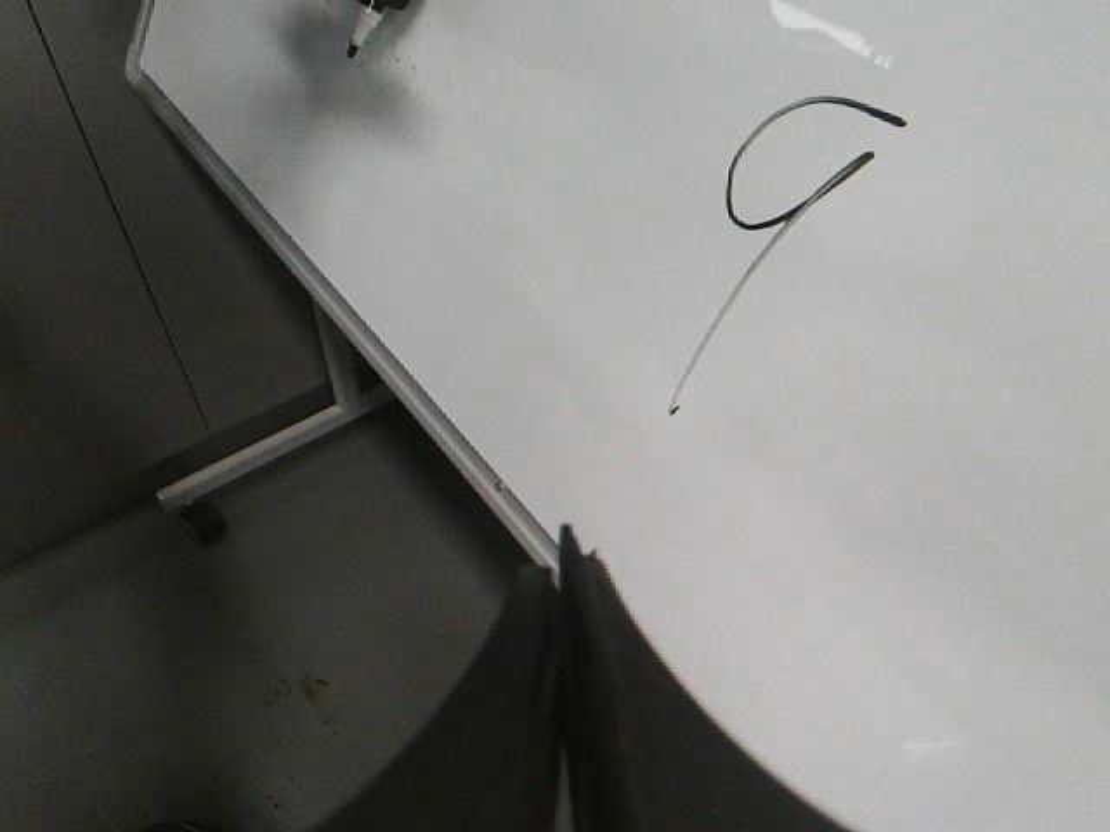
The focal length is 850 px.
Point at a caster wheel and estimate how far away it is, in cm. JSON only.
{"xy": [202, 520], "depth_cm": 129.2}
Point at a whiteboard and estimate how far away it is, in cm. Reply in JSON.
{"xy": [857, 538], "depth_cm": 34.9}
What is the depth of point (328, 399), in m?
1.347
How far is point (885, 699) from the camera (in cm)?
34.5
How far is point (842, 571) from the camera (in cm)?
35.5
